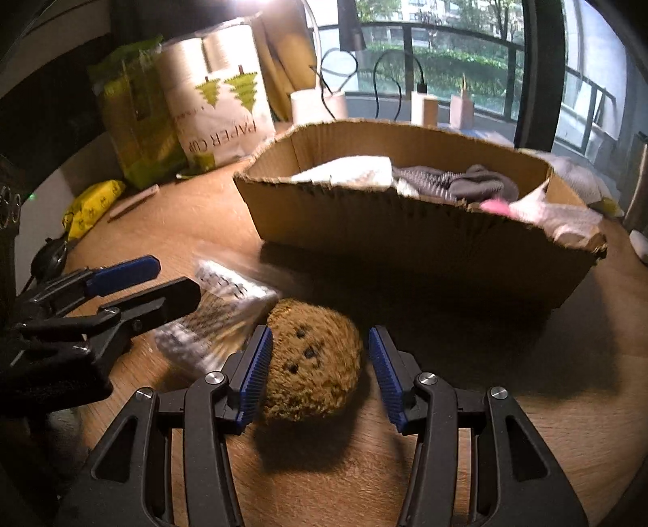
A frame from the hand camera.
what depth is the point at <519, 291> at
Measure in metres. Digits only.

0.128

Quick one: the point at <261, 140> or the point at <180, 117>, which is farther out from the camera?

point at <261, 140>

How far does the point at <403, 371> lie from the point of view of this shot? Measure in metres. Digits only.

0.081

